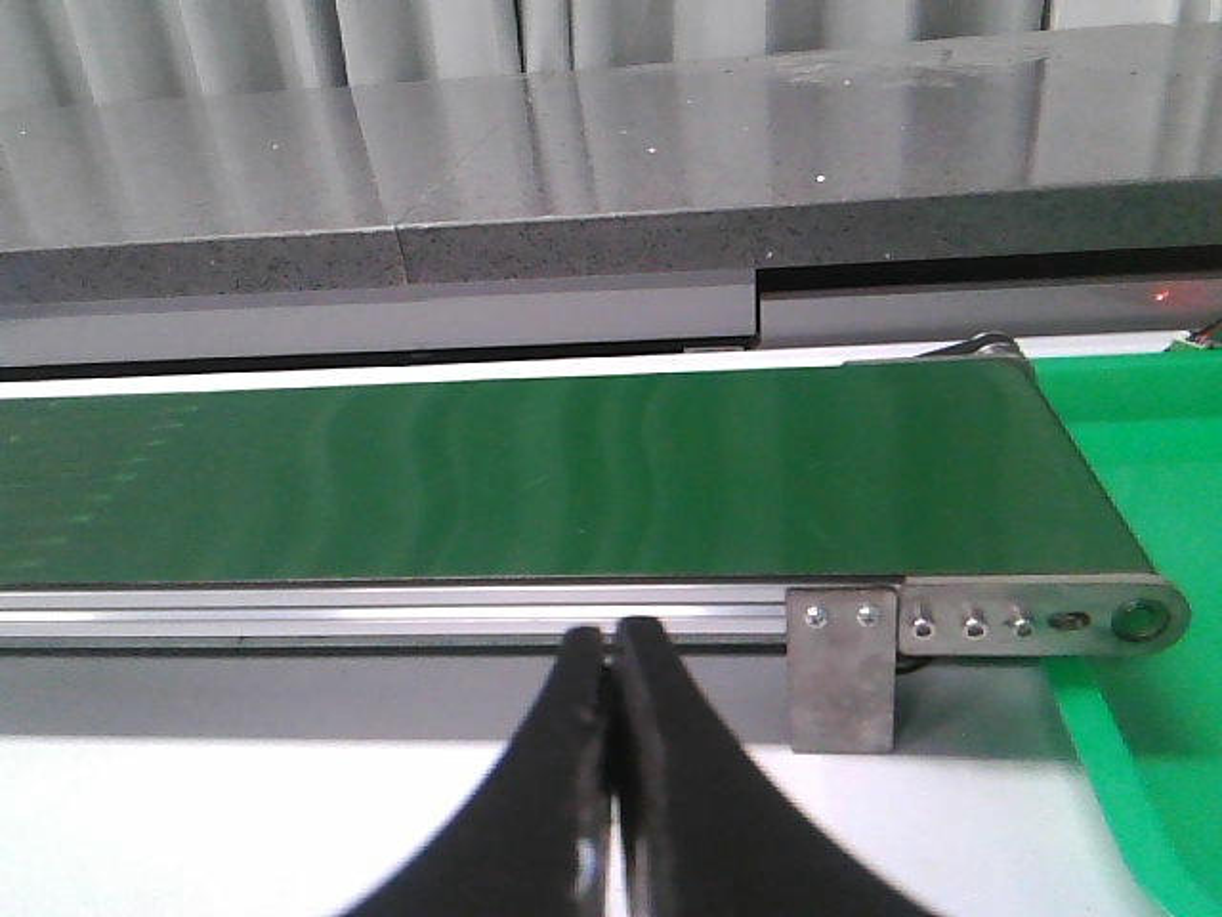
**Picture-wise, is the metal bracket at (x=844, y=669) up or down from the green tray at (x=1129, y=480)?**
down

**what move in the camera's directions, left/right, up/down and forward/back, gets the aluminium rail at (x=380, y=614) to where the green tray at (x=1129, y=480) is? Report lengths in inches. No need to be exact. Use signs: + is right and up and forward.**
(12, 2, 5)

**Considering only width, is the metal bracket at (x=844, y=669) narrow enough to pass between fingers opened to 0.7 in? Answer yes or no.**
no

